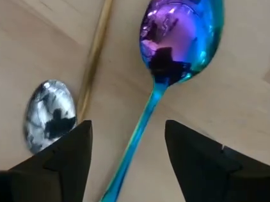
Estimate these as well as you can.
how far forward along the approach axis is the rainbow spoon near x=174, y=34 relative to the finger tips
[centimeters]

1.8 cm along the approach axis.

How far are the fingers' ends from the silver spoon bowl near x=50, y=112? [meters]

Distance is 0.060 m.

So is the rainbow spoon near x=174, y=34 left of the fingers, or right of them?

Confirmed: right.

